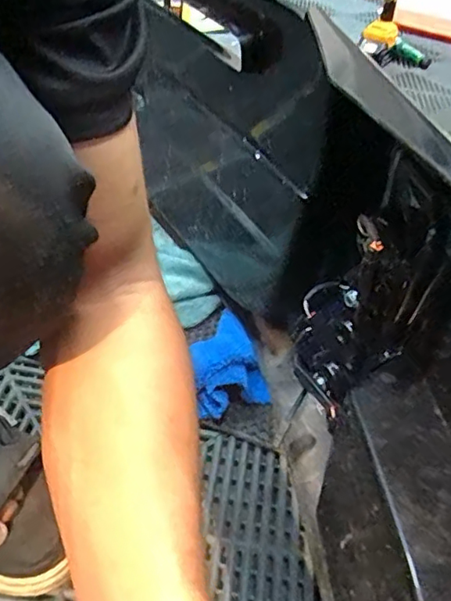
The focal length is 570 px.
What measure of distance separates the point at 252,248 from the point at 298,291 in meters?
0.076

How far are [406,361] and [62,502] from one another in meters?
0.214

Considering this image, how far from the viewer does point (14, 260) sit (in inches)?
7.30

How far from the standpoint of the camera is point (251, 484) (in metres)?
0.538

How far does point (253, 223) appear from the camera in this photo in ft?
1.801

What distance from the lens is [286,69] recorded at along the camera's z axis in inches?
18.26

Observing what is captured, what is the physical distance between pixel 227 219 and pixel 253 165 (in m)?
0.075

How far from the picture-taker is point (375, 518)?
0.319 metres

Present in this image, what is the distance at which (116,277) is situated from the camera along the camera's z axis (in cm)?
30.6

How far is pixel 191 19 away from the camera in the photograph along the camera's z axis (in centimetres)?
51.4

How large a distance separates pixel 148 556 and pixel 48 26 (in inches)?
9.06

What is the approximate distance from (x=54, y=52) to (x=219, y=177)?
36.1cm

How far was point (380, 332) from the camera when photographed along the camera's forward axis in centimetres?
37.3

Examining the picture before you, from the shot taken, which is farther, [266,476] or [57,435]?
[266,476]

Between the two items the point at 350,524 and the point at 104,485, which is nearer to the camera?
the point at 104,485

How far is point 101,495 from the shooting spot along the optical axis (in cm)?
26.8

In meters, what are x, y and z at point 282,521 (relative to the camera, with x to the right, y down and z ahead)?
(0.050, 0.196, 0.514)

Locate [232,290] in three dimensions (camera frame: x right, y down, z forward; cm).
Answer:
(0.8, -1.2, 64.1)

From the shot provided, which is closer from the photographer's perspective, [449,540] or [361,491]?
[449,540]

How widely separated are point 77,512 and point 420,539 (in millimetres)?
168

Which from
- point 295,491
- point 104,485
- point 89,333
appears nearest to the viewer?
point 104,485

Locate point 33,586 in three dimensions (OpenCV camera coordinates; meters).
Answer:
(-0.145, 0.215, 0.437)

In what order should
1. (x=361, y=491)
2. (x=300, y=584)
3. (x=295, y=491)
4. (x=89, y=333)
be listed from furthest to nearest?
(x=295, y=491) > (x=300, y=584) > (x=361, y=491) > (x=89, y=333)
